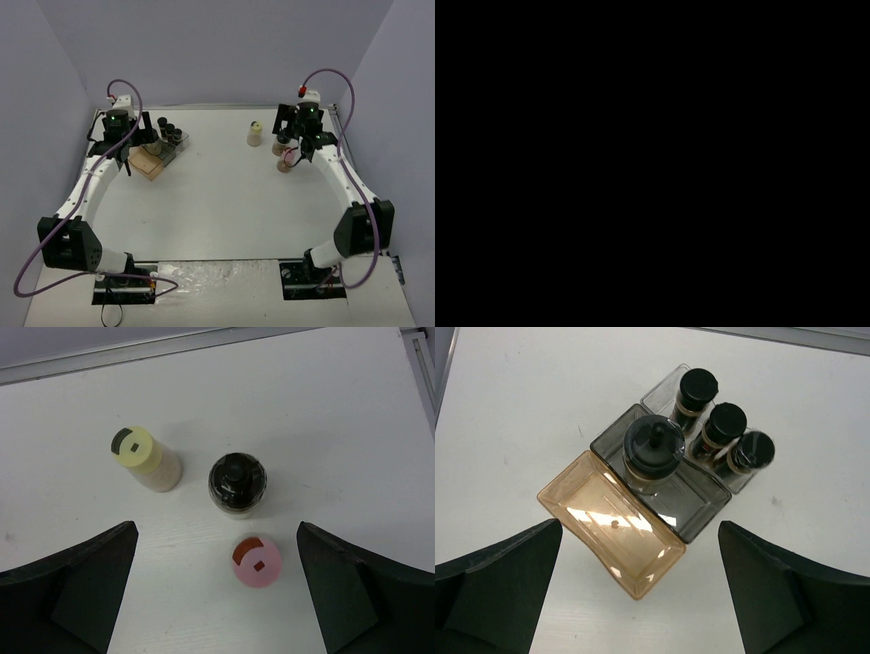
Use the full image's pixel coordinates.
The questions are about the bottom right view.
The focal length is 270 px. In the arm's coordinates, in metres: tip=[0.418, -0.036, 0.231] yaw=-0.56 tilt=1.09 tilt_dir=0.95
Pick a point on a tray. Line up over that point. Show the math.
Tray: at (612, 531)
Where the gripper would land: (630, 539)
Error right in the image ≈ -0.024 m
Error up in the image ≈ 0.012 m
Image right, in the arm's axes = (cos(yaw), sin(yaw)) = (cos(-0.56), sin(-0.56)) = (0.847, -0.531)
Image up, in the arm's axes = (-sin(yaw), cos(yaw)) = (0.531, 0.847)
Move = error right * image right + error up * image up = -0.024 * (0.847, -0.531) + 0.012 * (0.531, 0.847) = (-0.014, 0.023) m
Goal = tip + move = (0.418, -0.036) + (-0.014, 0.023) = (0.404, -0.013) m
Distance to move = sqrt((-0.014)^2 + 0.023^2) = 0.027 m
Lined up before moving (within 0.02 m)? 0.027 >= 0.02, so no
